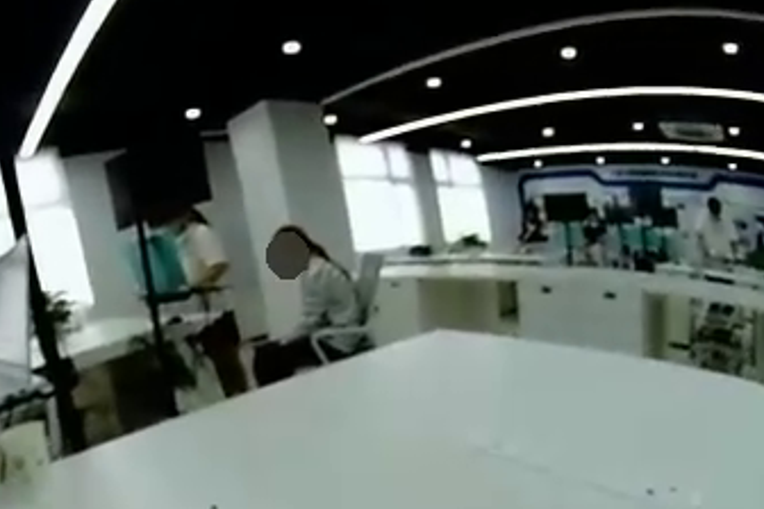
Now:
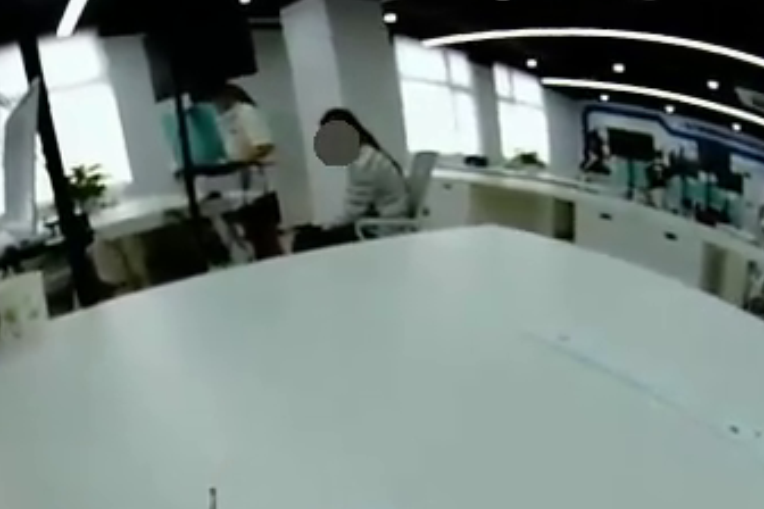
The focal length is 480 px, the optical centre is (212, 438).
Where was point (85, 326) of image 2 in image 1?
[83, 469]
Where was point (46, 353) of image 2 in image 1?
[53, 496]
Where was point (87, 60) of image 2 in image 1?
[48, 181]
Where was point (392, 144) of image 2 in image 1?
[339, 249]
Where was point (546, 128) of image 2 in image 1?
[485, 206]
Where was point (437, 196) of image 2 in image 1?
[386, 295]
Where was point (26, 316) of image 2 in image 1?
[33, 465]
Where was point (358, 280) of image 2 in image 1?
[319, 410]
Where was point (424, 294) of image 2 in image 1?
[377, 418]
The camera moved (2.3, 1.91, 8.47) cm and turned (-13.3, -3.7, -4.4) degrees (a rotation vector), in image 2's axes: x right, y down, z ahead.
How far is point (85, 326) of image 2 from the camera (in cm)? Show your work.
Match in image 1: (83, 469)
Lens distortion: small
Corrected for the turn = (83, 469) rotated by (13.3, 3.7, 4.4) degrees = (117, 348)
Parallax in x = 117 − 85 = 32 px
Pixels from centre = 117 − 212 = -95 px
Depth = (focal length × move right − pixels from centre × move ahead) / parallax = (480 × 2.3 − (-95) × 8.47) / 32 = (1104 − (-804.65)) / 32 = 1908.65 / 32 = 59.6 cm
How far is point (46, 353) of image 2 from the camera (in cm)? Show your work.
Match in image 1: (53, 496)
Lens distortion: too large to triangulate
Estimated depth ≈ 52.1 cm
